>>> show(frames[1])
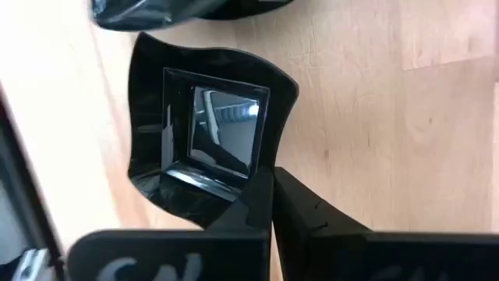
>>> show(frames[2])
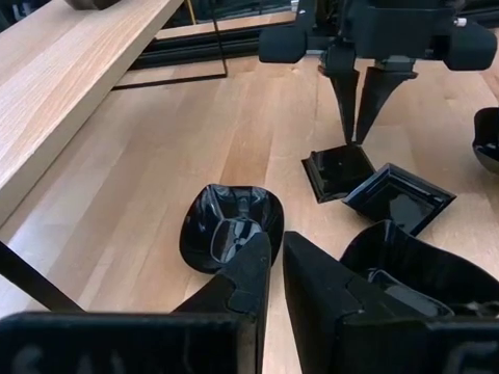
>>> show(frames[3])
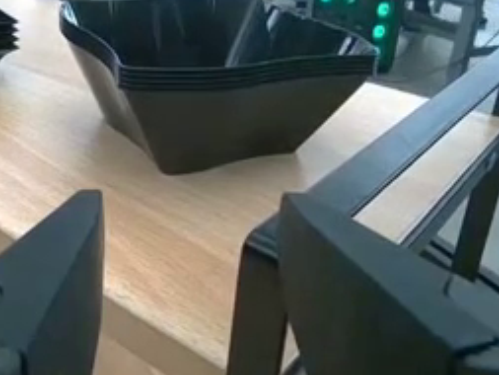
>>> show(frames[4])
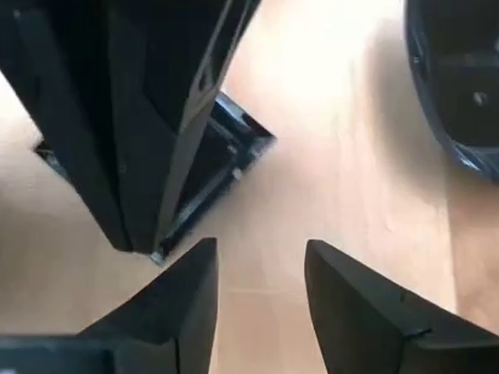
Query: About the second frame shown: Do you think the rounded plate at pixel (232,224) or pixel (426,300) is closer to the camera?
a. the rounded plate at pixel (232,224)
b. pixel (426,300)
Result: b. pixel (426,300)
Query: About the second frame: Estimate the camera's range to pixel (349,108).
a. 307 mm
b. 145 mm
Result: a. 307 mm
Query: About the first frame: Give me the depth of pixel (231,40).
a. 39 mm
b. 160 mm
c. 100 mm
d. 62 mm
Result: b. 160 mm
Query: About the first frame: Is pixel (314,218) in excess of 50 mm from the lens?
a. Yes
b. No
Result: a. Yes
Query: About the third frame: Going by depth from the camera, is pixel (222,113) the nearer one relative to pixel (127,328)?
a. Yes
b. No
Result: b. No
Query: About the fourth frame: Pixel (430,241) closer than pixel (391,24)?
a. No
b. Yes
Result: b. Yes
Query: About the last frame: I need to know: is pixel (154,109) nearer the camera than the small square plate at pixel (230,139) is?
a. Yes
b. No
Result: a. Yes
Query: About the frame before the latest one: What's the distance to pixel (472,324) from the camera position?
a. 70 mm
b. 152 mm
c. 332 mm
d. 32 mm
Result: a. 70 mm
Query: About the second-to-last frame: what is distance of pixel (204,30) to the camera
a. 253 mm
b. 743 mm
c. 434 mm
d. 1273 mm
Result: a. 253 mm
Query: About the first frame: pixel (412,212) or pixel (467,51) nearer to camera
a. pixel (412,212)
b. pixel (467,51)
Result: b. pixel (467,51)
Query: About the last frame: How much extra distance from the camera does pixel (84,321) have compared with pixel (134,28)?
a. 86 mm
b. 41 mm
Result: a. 86 mm
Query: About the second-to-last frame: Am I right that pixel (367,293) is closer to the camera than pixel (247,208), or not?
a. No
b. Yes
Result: b. Yes
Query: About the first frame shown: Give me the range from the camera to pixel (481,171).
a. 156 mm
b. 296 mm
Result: a. 156 mm
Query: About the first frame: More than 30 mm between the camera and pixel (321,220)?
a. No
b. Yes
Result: b. Yes
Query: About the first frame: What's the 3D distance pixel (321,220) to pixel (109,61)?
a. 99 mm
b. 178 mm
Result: b. 178 mm
